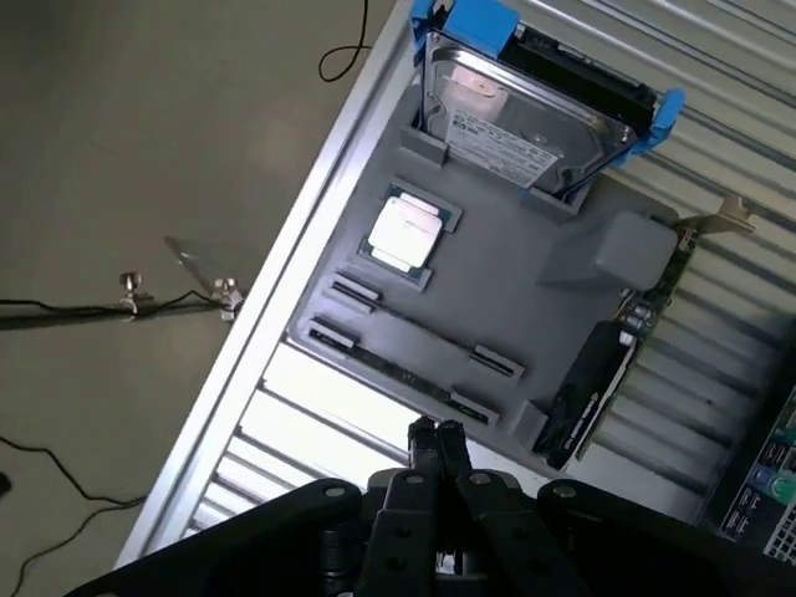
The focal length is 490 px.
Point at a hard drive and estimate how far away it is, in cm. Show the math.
Pixel: (542, 117)
Edge pixels: (424, 59), (620, 153)
Size in the image = √((620 - 424)² + (153 - 59)²) = 217 px
Real size ≈ 10.0 cm
Distance = focal length · real size / size in the image = 490 · 10.0 / 217 = 22.6 cm
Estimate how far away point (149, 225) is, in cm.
122.4
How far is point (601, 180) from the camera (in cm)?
34.4
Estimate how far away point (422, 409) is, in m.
0.36
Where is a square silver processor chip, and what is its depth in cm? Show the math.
Pixel: (407, 229)
Edge pixels: (389, 264), (421, 200)
Size in the image = √((421 - 389)² + (264 - 200)²) = 72 px
Real size ≈ 4.9 cm
Distance = focal length · real size / size in the image = 490 · 4.9 / 72 = 33.3 cm
